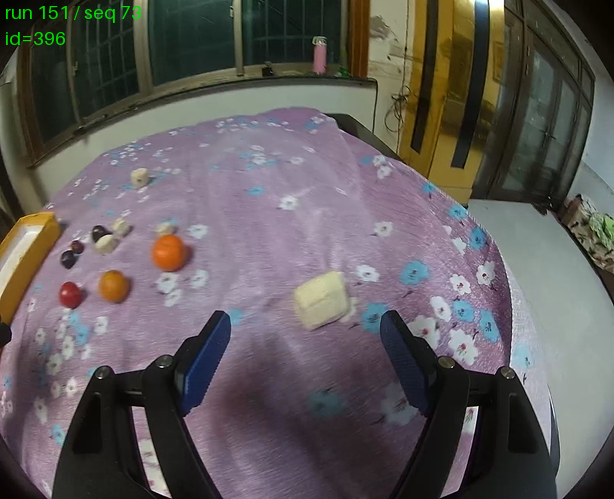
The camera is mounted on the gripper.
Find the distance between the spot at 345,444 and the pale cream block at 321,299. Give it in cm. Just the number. 8.9
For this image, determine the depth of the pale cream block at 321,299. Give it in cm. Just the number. 14.6
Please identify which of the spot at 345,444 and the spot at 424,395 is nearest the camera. spot at 424,395
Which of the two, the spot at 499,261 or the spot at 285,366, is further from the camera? spot at 499,261
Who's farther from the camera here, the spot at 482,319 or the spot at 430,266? spot at 430,266
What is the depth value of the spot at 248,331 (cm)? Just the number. 15.1
